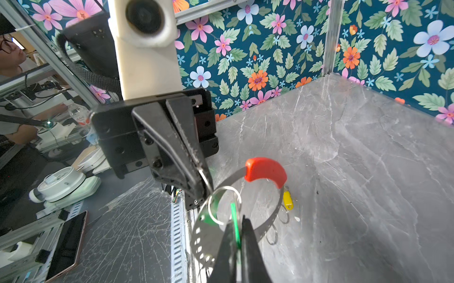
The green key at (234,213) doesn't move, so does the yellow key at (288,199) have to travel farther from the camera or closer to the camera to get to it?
closer
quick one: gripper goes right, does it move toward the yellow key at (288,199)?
yes
